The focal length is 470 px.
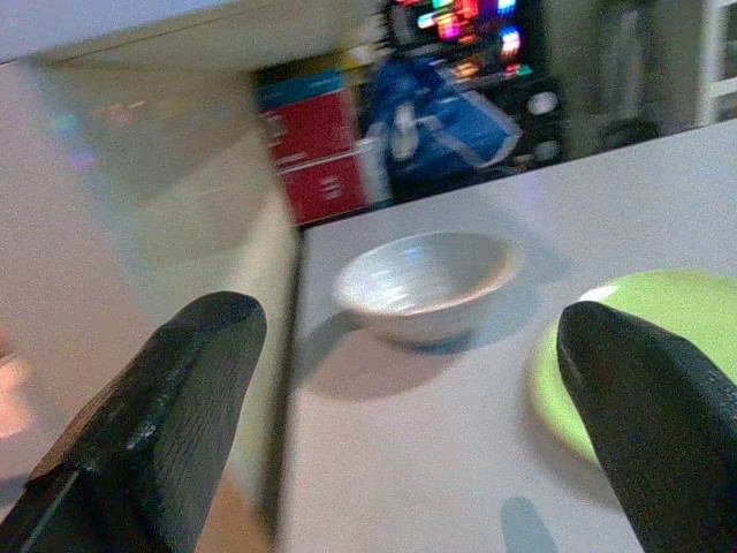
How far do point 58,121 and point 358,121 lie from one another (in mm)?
666

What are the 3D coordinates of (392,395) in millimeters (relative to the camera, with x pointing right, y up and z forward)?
(14, -88, 351)

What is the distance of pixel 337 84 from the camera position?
785 mm

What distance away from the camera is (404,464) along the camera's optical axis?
0.29 m

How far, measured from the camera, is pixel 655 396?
0.07 m

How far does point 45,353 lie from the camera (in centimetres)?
26.4

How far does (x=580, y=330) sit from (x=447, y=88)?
34.21 inches

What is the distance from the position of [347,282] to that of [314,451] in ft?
0.48

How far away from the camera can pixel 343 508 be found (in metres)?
0.27

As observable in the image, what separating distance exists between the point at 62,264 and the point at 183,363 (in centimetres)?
21.8

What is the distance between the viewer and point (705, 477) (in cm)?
6.1

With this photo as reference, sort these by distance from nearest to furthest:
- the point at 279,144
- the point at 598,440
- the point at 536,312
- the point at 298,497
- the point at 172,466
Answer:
1. the point at 172,466
2. the point at 598,440
3. the point at 298,497
4. the point at 536,312
5. the point at 279,144

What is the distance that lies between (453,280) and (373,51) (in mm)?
628

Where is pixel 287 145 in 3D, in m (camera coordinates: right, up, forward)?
(-0.147, 0.226, 0.799)

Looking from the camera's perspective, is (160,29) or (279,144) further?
(279,144)

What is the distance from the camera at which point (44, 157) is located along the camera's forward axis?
216mm

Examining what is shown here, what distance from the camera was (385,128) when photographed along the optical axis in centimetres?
84.2

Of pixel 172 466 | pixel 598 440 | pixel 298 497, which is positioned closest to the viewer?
pixel 172 466

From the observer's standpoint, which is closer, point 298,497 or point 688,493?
point 688,493

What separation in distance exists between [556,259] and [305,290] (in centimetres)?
28.7

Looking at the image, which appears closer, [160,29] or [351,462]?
[160,29]

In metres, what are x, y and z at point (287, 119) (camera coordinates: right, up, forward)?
(-0.145, 0.268, 0.788)

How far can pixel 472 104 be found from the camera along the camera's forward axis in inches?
34.75
